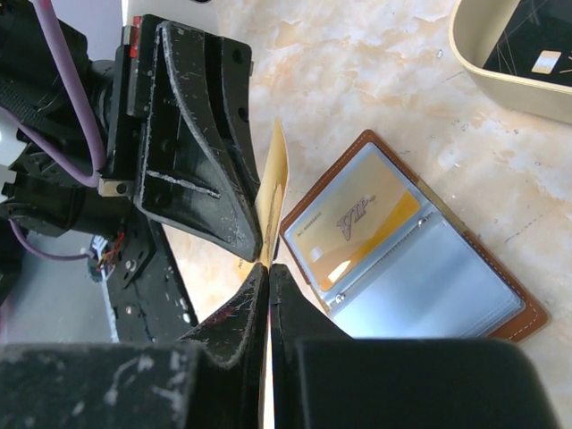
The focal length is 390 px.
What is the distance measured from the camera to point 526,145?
0.206m

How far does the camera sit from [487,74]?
0.186 m

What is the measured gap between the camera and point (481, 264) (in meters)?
0.198

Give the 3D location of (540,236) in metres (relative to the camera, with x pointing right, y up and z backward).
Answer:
(0.127, -0.011, -0.192)

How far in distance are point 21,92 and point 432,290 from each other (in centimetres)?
25.9

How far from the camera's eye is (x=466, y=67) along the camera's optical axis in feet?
0.630

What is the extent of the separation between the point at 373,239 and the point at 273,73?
0.206 metres

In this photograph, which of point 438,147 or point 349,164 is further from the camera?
point 349,164

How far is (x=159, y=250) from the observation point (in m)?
0.431

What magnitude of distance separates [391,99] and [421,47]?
0.039m

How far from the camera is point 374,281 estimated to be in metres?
0.235

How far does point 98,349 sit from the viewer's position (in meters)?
0.033

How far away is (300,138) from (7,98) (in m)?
0.202

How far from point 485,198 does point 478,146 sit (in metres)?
0.032

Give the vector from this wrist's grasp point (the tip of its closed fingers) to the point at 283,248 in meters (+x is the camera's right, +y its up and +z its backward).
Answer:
(0.004, -0.005, -0.157)

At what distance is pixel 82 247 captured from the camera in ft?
1.879

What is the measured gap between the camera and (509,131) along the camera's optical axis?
0.213m

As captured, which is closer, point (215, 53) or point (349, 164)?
point (215, 53)

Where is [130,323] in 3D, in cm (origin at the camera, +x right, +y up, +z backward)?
(-17.4, -12.2, -42.5)

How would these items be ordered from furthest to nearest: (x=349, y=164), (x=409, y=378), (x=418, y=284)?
1. (x=349, y=164)
2. (x=418, y=284)
3. (x=409, y=378)

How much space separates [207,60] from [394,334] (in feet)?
0.602

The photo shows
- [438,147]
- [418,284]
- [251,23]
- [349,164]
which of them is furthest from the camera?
[251,23]

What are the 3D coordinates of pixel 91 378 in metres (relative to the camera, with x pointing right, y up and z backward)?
(-0.016, -0.014, -0.032)

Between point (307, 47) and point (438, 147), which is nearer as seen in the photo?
point (438, 147)

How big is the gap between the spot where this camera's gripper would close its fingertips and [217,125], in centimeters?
9.1

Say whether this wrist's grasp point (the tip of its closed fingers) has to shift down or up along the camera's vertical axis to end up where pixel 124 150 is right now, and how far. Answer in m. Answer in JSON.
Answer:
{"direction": "up", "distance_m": 0.057}

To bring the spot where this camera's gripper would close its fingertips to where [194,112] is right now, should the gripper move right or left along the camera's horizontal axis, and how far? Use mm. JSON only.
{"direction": "left", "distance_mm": 39}
